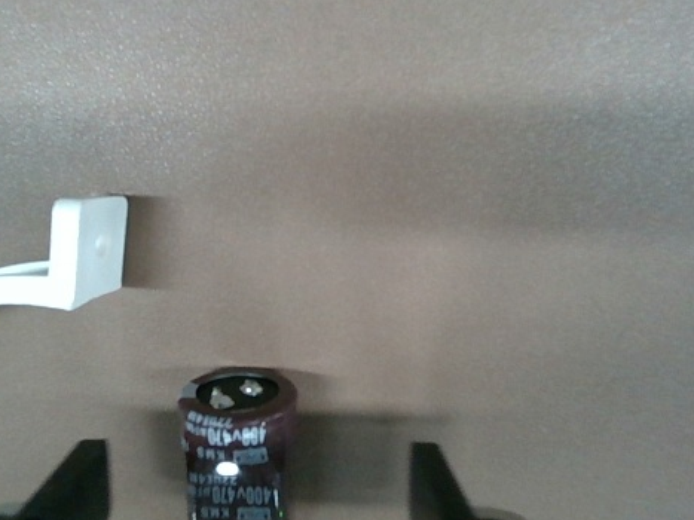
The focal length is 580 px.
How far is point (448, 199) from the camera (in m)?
0.14
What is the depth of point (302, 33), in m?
0.14
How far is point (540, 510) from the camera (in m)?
0.16
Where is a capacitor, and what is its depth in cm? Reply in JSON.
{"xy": [241, 480], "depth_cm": 13.4}
